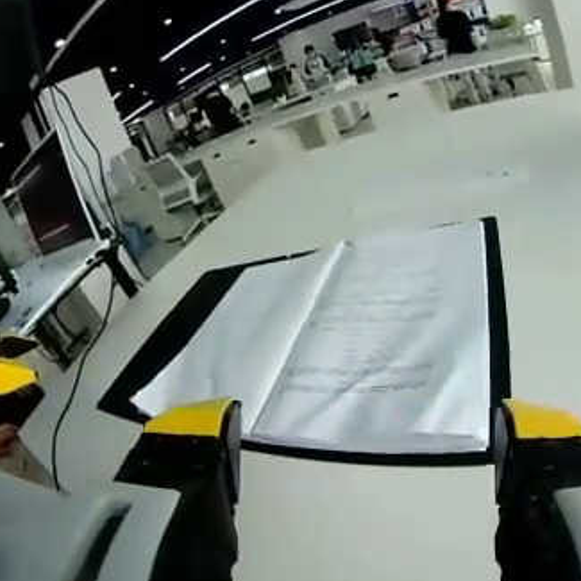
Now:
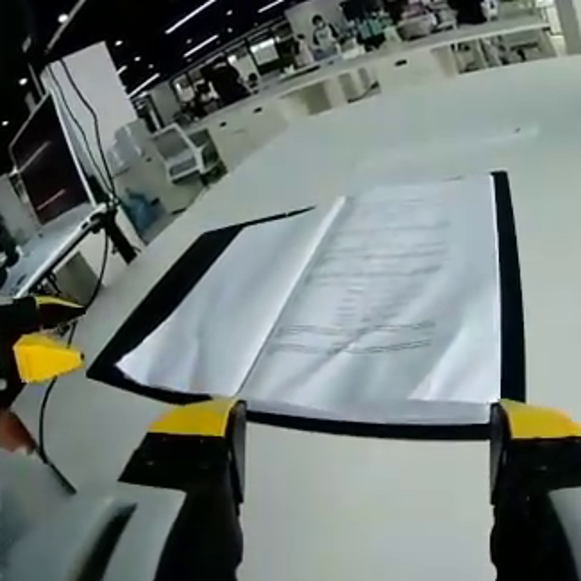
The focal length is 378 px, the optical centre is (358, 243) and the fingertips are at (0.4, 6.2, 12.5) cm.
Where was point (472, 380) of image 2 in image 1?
[466, 415]
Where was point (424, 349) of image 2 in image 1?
[422, 388]
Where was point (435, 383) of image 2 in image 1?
[433, 418]
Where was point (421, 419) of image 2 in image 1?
[422, 449]
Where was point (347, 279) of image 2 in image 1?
[350, 324]
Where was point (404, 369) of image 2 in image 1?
[405, 406]
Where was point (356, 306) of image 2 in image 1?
[360, 349]
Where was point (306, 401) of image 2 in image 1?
[317, 434]
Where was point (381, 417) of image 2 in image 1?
[386, 448]
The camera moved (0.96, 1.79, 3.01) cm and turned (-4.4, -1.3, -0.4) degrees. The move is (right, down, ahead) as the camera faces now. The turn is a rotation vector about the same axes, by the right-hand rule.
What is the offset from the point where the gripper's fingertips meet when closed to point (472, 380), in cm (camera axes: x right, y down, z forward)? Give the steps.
Match in image 1: (466, 415)
Lens distortion: too large to triangulate
Depth ≈ 19.8 cm
Right of the camera ≈ 6.4 cm
Down from the camera ≈ 7.8 cm
From the fingertips = (right, down, depth) - fingertips = (6.4, 7.8, 19.8) - (0.4, 6.2, 12.5) = (6.0, 1.6, 7.3) cm
Between the fingers? no
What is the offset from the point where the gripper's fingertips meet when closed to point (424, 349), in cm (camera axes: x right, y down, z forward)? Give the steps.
Match in image 1: (422, 388)
Lens distortion: small
With the camera's turn undone = (422, 388) rotated by (4.4, 1.3, 0.4) degrees = (428, 357)
Parallax in y = 357 - 349 = 8 px, too small to triangulate
Depth ≈ 23.1 cm
Right of the camera ≈ 4.2 cm
Down from the camera ≈ 6.7 cm
From the fingertips = (right, down, depth) - fingertips = (4.2, 6.7, 23.1) - (0.4, 6.2, 12.5) = (3.8, 0.5, 10.6) cm
Between the fingers? no
